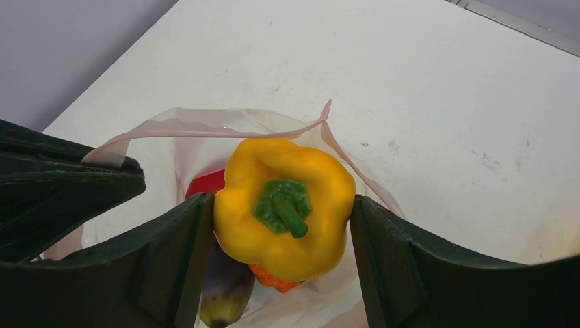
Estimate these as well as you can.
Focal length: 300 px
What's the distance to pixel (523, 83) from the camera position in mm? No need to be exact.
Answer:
407
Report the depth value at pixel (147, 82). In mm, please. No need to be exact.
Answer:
506
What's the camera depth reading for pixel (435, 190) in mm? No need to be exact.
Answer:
377
